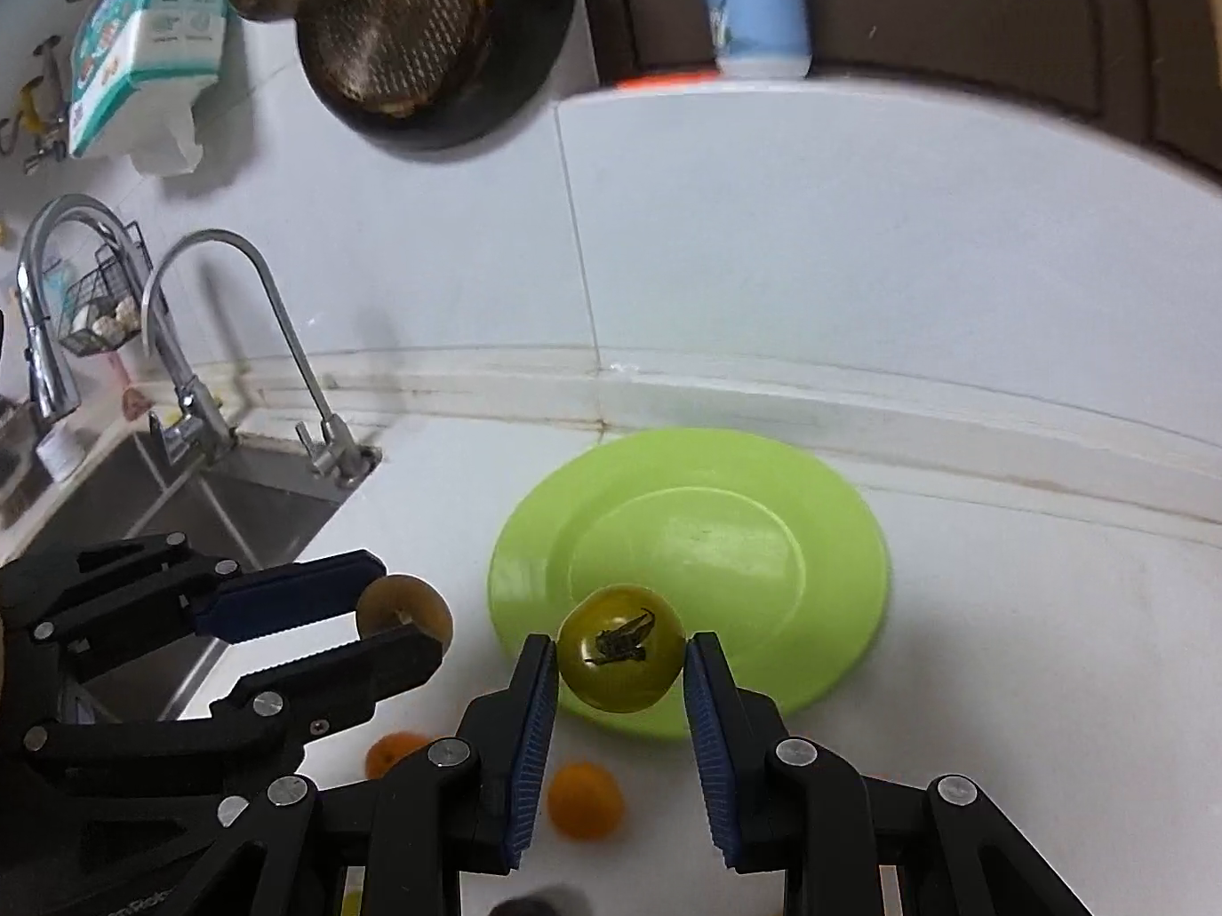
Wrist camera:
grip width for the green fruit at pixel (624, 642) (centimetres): 2.6
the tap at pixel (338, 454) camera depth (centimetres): 42.6
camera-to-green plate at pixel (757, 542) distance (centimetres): 31.1
